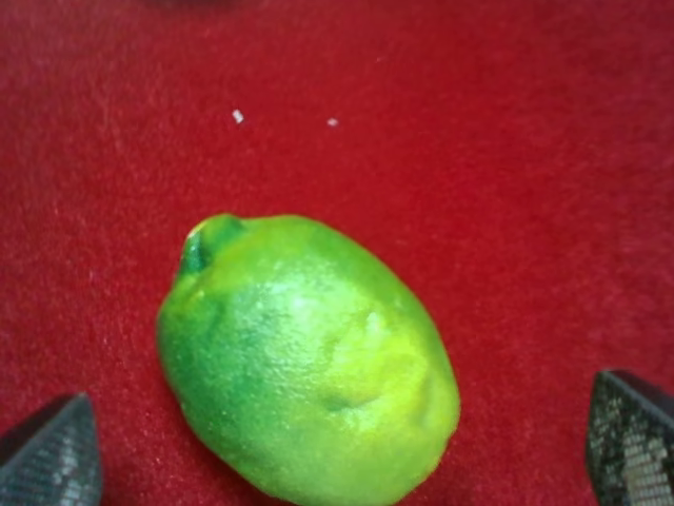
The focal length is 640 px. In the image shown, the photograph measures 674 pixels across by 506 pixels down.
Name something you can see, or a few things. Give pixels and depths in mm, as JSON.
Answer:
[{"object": "lime", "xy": [306, 359], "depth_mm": 133}]

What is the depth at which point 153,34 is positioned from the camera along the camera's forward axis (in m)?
0.18

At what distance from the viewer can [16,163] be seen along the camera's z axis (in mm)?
173

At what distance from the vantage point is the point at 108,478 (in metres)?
0.11

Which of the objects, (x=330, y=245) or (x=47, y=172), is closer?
(x=330, y=245)

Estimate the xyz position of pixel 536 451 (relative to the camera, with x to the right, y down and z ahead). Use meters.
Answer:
(0.063, 0.064, 0.209)

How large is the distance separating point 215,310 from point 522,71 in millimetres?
127

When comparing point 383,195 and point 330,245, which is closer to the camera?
point 330,245

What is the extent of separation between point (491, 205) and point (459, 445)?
7.6cm

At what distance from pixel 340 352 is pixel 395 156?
0.08m

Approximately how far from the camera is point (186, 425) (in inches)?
7.27

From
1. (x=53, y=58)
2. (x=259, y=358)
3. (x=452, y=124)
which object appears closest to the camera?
(x=259, y=358)

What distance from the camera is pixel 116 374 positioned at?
0.596 ft

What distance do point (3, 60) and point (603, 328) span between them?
0.20 m

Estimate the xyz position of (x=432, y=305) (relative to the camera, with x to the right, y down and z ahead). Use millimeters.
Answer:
(29, 16, 200)

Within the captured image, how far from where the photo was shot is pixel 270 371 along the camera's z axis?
132 mm

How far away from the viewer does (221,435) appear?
13.8 cm

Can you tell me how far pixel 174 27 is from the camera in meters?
0.18
